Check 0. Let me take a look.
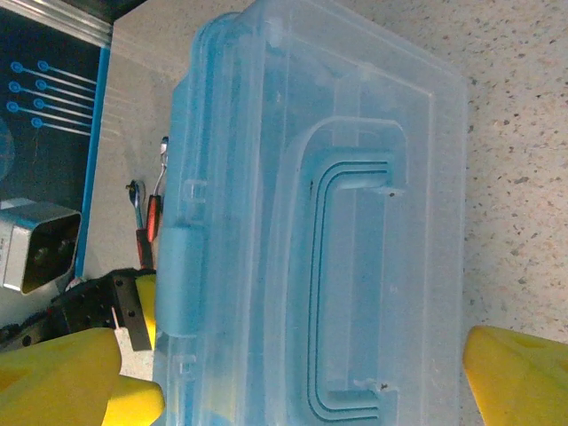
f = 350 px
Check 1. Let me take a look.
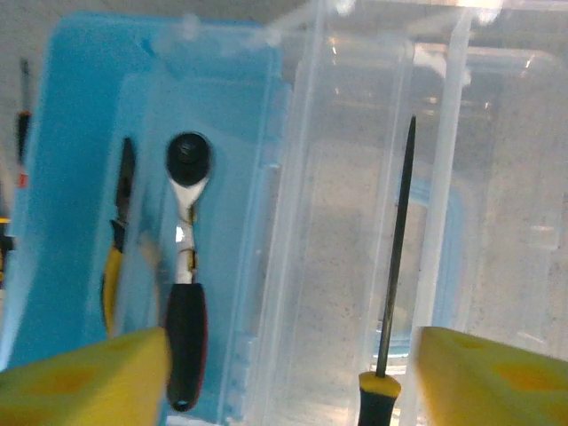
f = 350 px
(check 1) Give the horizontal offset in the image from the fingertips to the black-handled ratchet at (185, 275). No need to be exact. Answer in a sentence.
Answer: It comes to 6 centimetres to the left.
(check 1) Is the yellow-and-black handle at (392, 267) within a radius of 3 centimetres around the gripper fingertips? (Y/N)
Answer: N.
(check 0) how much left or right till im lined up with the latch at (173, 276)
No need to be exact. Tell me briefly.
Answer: Roughly 5 centimetres to the left.
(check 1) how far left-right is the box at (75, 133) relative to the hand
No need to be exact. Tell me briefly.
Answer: 15 centimetres to the left, more or less.
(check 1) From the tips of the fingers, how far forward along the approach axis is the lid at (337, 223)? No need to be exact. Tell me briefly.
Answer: 17 centimetres from the fingertips.
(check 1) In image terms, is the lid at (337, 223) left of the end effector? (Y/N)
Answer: N.
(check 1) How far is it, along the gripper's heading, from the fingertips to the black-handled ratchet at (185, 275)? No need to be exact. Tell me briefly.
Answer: 9 centimetres along the approach axis.
